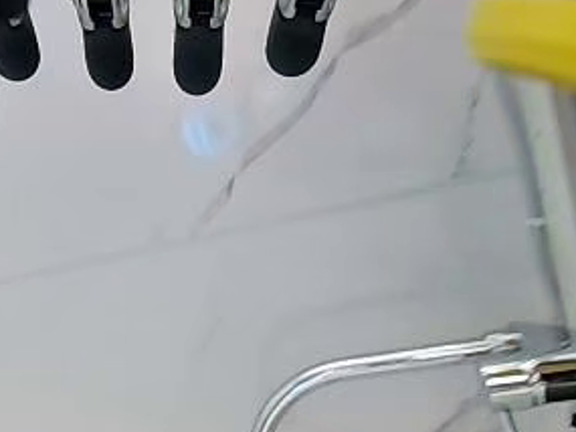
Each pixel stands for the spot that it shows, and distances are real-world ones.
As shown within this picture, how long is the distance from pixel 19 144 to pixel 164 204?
0.152 meters

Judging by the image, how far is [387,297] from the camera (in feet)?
2.088

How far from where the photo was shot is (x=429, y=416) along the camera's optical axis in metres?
0.664

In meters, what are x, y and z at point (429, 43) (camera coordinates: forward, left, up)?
(0.590, -0.121, 0.152)

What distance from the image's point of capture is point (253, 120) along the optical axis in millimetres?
591

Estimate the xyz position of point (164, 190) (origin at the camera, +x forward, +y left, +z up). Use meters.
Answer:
(0.593, 0.115, 0.022)

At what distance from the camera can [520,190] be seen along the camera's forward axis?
0.622m

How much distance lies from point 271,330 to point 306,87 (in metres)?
0.231

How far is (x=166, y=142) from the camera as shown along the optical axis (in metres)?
0.585

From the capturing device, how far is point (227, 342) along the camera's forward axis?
2.049 feet

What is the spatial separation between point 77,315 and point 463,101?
0.408 metres

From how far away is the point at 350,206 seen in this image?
61.7 centimetres

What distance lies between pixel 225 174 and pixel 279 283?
11.5 cm

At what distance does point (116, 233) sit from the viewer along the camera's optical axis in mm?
594

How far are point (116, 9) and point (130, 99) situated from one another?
1.349 ft

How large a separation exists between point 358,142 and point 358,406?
9.94 inches

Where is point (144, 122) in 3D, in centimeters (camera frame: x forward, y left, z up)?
(57.8, 13.2, 8.7)

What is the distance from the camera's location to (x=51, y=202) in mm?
581
